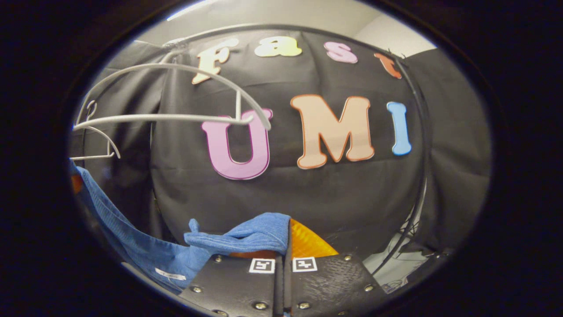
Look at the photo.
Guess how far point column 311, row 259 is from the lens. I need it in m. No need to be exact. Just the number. 0.06
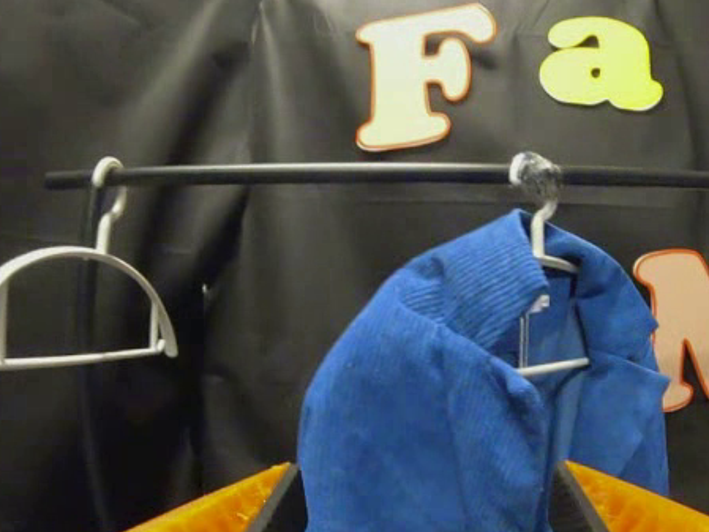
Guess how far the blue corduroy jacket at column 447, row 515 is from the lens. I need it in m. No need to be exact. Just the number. 0.22
